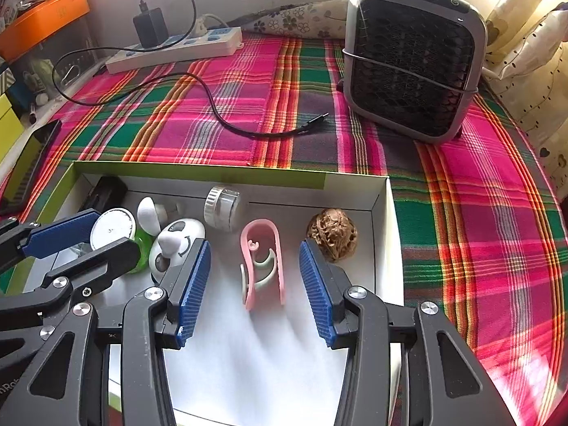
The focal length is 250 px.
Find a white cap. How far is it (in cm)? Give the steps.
Pixel: (223, 206)
Edges: (218, 229), (228, 187)
Size in pixels = sqrt((228 - 218)^2 + (229 - 187)^2) = 43 px
Actual size: about 2.5 cm
Distance = focal length * actual size / size in pixels = 250 * 2.5 / 43 = 14.5 cm
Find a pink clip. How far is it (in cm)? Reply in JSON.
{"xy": [261, 263], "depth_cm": 12.8}
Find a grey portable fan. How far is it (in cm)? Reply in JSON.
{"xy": [413, 60], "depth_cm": 14.1}
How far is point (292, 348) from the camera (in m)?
0.109
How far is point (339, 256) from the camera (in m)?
0.120
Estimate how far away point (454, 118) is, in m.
0.146
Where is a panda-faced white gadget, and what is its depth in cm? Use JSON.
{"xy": [173, 241], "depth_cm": 13.0}
